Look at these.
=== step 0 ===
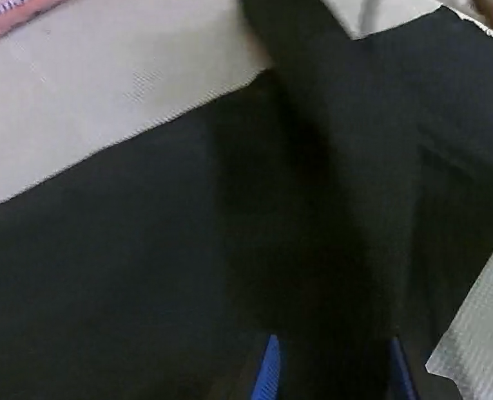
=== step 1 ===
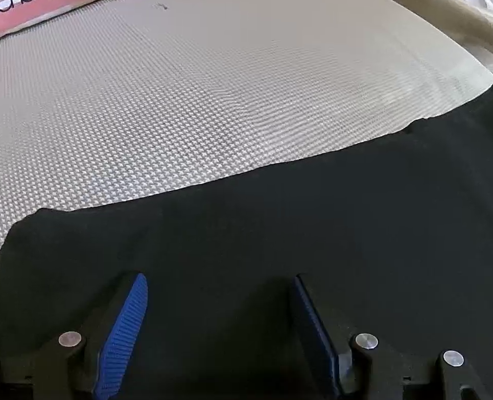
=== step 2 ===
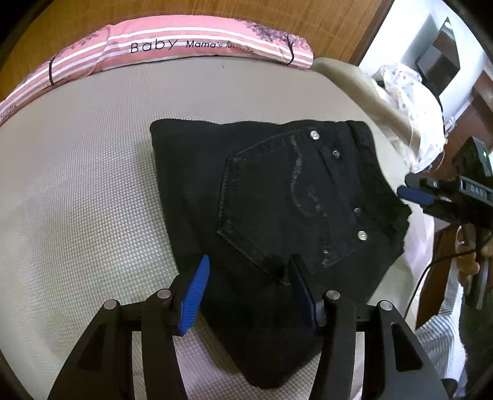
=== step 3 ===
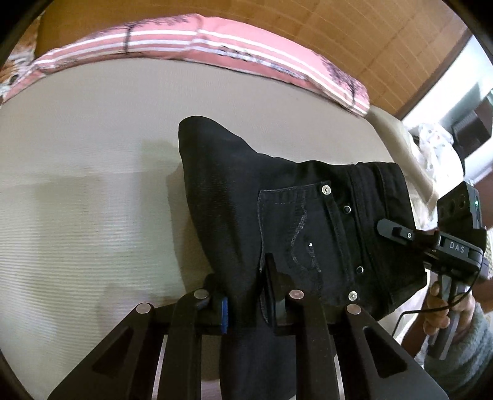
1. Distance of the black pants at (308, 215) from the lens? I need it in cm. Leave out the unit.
16.1
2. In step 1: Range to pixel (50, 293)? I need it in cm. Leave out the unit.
10.9
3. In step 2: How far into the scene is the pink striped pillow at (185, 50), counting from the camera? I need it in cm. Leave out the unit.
27.7
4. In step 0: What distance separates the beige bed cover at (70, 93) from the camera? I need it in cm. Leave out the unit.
29.9
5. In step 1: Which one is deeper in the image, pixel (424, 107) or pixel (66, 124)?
pixel (424, 107)
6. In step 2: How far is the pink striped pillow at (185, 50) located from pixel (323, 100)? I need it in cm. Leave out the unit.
33.4
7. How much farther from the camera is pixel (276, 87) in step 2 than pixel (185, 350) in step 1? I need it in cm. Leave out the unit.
22.0
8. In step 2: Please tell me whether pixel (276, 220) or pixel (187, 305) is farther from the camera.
pixel (276, 220)
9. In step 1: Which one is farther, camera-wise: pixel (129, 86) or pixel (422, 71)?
pixel (422, 71)
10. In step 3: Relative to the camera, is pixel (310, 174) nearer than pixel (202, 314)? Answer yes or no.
no
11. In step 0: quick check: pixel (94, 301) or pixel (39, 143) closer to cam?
pixel (94, 301)
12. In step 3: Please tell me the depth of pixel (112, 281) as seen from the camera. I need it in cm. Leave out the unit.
13.1
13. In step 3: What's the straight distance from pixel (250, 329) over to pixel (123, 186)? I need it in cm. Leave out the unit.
17.8
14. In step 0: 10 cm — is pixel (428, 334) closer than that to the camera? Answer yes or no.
no
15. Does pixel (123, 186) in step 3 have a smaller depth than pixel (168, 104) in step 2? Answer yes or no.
yes
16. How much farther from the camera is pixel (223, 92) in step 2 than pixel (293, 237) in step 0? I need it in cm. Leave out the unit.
7.7
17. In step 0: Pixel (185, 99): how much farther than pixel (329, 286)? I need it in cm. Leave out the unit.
11.5
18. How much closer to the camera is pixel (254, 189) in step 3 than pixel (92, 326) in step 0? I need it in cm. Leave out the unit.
2.3
